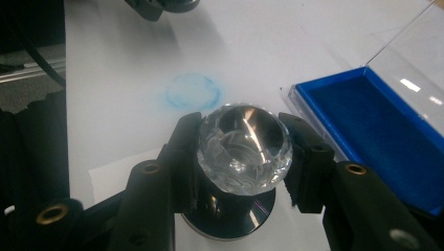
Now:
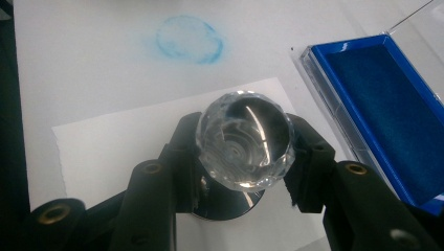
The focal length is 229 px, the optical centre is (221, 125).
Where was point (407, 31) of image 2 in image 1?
[393, 60]
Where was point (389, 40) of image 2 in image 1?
[368, 71]
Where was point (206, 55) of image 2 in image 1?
[207, 103]
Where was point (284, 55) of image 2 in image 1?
[274, 95]
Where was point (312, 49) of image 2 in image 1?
[296, 87]
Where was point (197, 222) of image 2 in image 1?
[200, 242]
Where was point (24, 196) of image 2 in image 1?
hidden
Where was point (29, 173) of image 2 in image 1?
hidden
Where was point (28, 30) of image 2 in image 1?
[75, 100]
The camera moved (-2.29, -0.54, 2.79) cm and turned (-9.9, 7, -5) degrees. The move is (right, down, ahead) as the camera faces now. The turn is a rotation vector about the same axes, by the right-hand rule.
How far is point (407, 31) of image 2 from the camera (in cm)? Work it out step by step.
Same point in image 1: (393, 60)
Lens distortion: small
Corrected for the turn = (393, 60) rotated by (9.9, -7, 5) degrees = (367, 36)
Shift in x = 367 - 407 = -40 px
Pixels from centre = 367 - 221 = 146 px
Depth = (focal length * move right - pixels from centre * move ahead) / shift = (229 * (-2.29) - 146 * 2.79) / (-40) = (-524.41 - 407.34) / (-40) = -931.75 / (-40) = 23.3 cm
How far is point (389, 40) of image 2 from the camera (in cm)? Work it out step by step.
Same point in image 1: (368, 71)
Lens distortion: small
Corrected for the turn = (368, 71) rotated by (9.9, -7, 5) degrees = (343, 44)
Shift in x = 343 - 389 = -46 px
Pixels from centre = 343 - 221 = 122 px
Depth = (focal length * move right - pixels from centre * move ahead) / shift = (229 * (-2.29) - 122 * 2.79) / (-46) = (-524.41 - 340.38) / (-46) = -864.79 / (-46) = 18.8 cm
